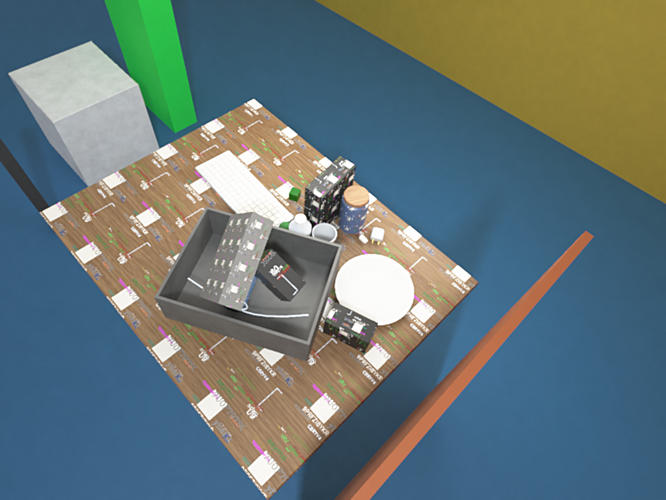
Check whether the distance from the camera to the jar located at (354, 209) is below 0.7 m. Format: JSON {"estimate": false}
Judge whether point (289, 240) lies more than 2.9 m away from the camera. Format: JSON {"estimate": false}
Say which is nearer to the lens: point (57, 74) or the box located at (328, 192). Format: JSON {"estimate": "box located at (328, 192)"}
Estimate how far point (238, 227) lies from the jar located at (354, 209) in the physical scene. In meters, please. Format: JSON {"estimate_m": 0.36}
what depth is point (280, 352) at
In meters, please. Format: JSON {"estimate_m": 1.18}
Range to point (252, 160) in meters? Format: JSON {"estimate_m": 1.54}
